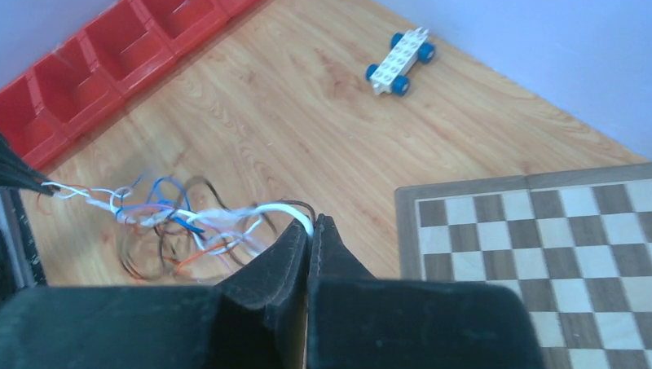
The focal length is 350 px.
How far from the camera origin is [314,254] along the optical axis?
0.099 meters

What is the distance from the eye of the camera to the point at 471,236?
0.379 metres

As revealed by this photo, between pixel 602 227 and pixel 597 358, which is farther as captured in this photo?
pixel 602 227

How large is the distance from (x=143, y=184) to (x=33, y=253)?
22.6cm

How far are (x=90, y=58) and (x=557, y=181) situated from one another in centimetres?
74.7

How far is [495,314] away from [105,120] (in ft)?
2.545

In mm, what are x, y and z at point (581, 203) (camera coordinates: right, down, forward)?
(265, 19, 361)

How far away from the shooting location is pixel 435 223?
395 millimetres

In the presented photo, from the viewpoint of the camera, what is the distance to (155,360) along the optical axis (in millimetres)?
30

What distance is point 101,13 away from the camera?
659 millimetres

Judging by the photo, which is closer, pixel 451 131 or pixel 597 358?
pixel 597 358

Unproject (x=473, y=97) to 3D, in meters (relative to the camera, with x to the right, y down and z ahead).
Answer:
(0.198, -0.117, 0.468)

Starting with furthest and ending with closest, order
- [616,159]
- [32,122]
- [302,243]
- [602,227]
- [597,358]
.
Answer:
[32,122] > [616,159] > [602,227] > [597,358] > [302,243]

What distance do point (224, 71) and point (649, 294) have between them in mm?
640

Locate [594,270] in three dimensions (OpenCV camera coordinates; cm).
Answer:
(25.9, 8.3, 33.6)

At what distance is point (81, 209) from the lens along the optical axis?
58.8 centimetres

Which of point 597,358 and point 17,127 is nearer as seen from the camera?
point 597,358

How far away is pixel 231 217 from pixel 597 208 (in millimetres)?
439

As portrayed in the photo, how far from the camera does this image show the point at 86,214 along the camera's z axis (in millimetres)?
580

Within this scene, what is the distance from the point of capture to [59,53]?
26.08 inches

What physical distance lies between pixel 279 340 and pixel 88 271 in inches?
23.77

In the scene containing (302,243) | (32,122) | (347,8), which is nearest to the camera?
(302,243)

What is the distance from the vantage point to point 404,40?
50.0 cm
